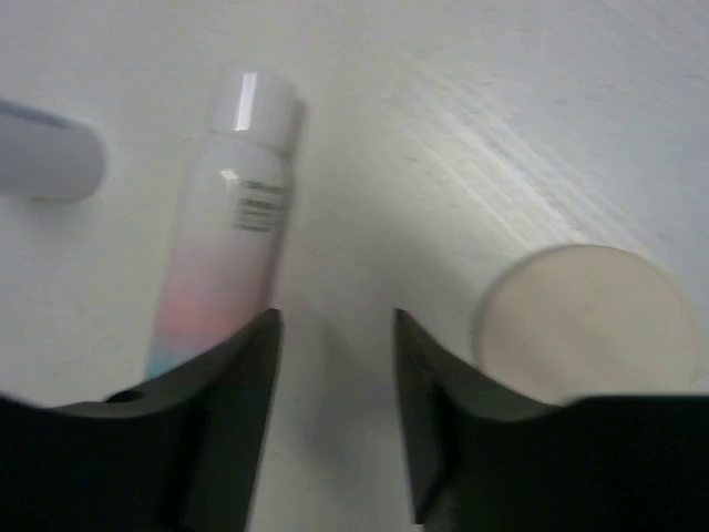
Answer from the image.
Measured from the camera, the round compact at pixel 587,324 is 19.1 cm away.
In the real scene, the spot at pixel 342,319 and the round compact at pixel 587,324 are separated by 11.2 cm, point to point.
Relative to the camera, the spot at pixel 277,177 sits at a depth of 18.4 cm.
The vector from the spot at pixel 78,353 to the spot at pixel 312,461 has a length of 15.1 cm.
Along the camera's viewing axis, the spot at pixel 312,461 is 22.6 cm out.
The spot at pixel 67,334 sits 25.2 cm from the camera.
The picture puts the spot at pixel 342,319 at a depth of 21.5 cm.
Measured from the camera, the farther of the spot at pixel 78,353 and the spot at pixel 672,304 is the spot at pixel 78,353.
